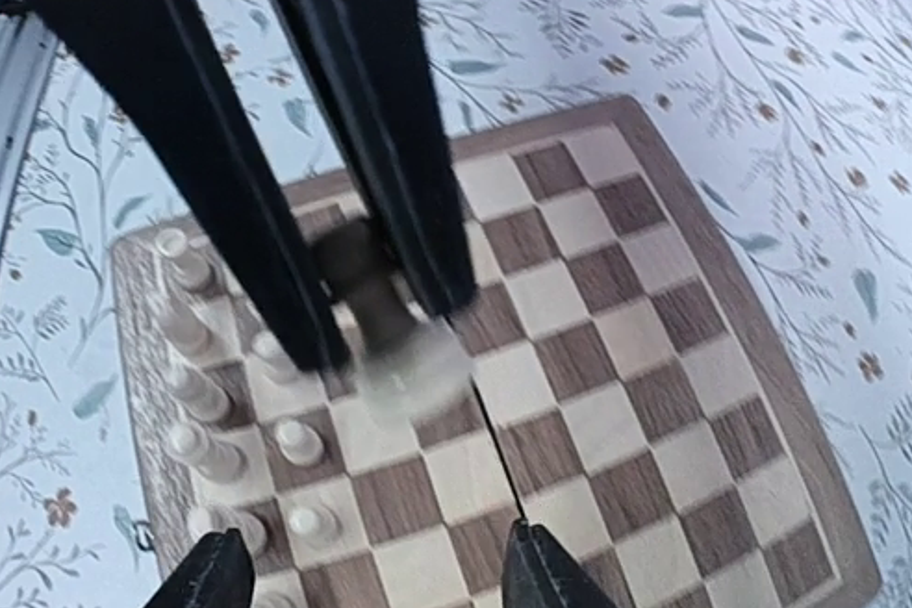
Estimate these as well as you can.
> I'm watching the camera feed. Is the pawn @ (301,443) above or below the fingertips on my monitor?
above
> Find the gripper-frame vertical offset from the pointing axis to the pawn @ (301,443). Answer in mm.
down 89 mm
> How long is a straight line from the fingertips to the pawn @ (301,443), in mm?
about 151 mm
